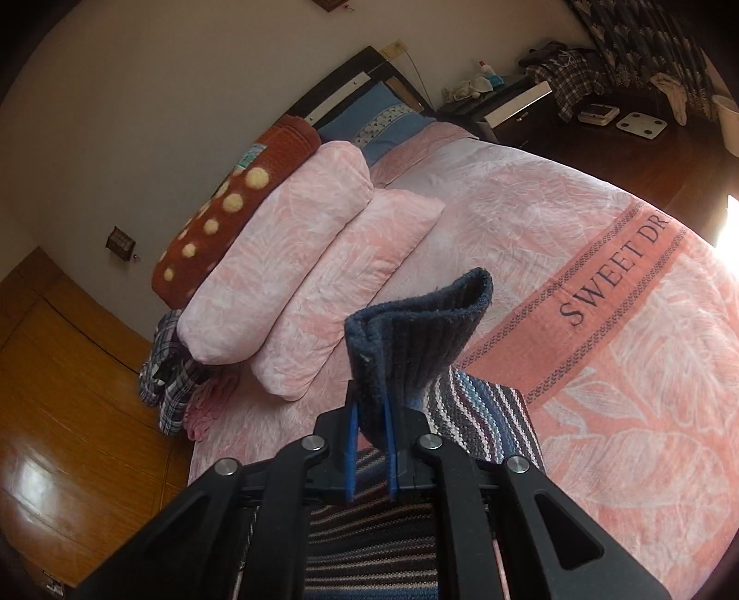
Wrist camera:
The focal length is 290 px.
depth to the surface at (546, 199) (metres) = 0.459
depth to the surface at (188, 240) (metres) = 0.506
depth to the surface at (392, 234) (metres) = 0.613
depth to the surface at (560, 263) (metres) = 0.369
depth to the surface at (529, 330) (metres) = 0.356
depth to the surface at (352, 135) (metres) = 1.157
